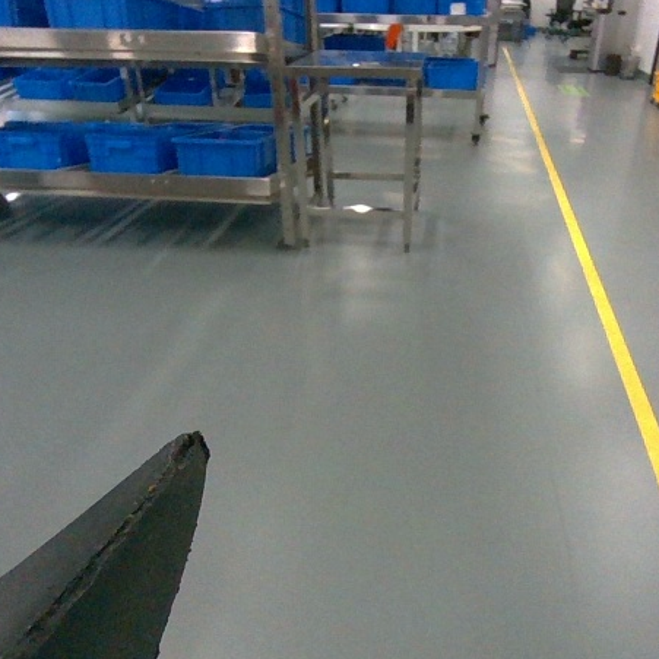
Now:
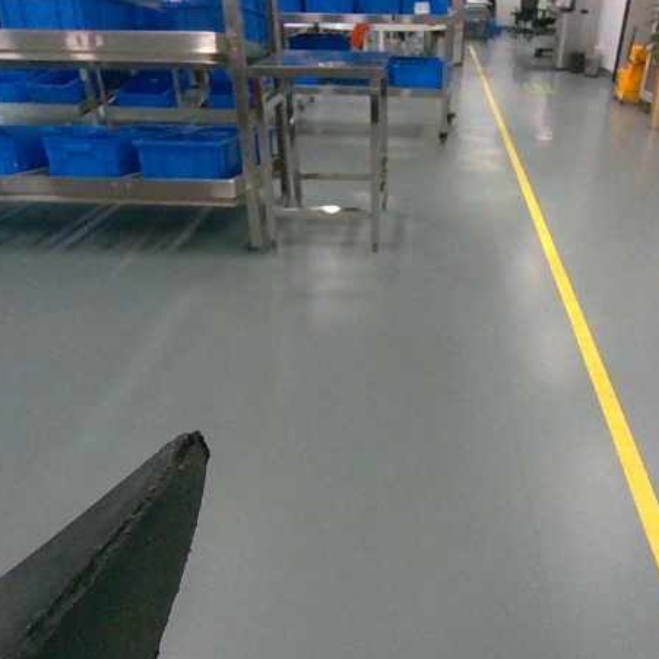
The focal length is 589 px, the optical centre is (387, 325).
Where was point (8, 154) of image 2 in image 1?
[52, 149]
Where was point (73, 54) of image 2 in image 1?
[116, 53]
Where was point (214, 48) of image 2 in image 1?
[252, 48]
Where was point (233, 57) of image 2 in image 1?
[271, 57]
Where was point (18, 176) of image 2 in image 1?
[60, 171]
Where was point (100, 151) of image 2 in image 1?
[139, 148]
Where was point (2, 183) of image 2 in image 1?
[44, 178]
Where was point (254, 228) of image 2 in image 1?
[287, 226]
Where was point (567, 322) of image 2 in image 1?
[600, 327]
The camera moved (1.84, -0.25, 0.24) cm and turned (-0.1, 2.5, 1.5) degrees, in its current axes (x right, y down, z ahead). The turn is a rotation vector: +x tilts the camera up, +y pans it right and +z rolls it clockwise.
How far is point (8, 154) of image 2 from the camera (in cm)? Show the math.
Match in image 1: (52, 149)
Lens distortion: small
With the camera's turn undone = (52, 149) rotated by (0.1, -2.5, -1.5) degrees = (12, 153)
Disparity in x = 12 − 8 = 4 px, too small to triangulate
Estimated depth ≈ 245.6 cm
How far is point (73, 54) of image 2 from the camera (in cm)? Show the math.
Match in image 1: (116, 53)
Lens distortion: small
With the camera's turn undone = (116, 53) rotated by (0.1, -2.5, -1.5) degrees = (77, 54)
Disparity in x = 77 − 73 = 4 px, too small to triangulate
Estimated depth ≈ 213.3 cm
